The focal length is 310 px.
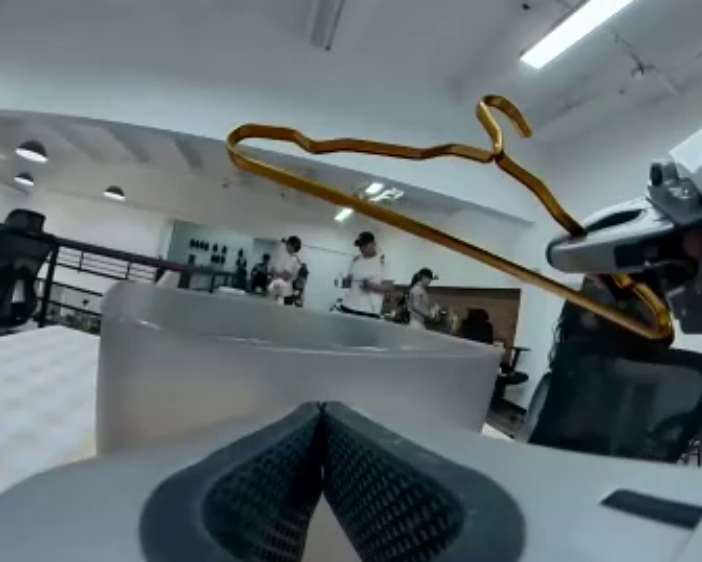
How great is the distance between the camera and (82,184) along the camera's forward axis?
460.8 cm

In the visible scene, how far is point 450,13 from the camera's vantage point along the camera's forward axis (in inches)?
100.13

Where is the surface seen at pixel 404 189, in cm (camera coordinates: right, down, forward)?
(65.0, -109.4, 368.2)

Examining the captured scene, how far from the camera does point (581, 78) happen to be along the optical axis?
2825mm

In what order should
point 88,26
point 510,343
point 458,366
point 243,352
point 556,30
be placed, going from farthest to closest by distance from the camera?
point 510,343 → point 88,26 → point 556,30 → point 458,366 → point 243,352

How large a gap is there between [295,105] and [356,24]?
115.5 cm

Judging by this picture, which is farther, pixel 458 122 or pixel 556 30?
pixel 458 122

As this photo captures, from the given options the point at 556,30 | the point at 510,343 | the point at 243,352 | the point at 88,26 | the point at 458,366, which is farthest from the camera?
the point at 510,343

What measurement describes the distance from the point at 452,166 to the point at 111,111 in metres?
4.069

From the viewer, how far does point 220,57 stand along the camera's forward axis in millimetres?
2897

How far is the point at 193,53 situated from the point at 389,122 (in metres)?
2.460

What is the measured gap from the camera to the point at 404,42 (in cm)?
306.6

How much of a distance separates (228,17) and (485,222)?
4817 millimetres

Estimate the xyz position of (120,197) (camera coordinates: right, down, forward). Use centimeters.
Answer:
(-420.9, -148.5, 477.2)

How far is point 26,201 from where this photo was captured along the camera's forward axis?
168.31 inches

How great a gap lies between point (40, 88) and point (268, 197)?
3988 mm

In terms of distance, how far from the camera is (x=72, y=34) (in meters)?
2.308

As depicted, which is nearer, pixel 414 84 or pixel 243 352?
pixel 243 352

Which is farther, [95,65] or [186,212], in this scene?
[186,212]

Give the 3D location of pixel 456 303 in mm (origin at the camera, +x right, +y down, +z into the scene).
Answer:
(1852, 416, 5492)

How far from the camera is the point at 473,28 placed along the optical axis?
267.3cm

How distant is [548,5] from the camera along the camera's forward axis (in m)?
2.115

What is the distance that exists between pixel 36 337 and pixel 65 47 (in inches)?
167.45
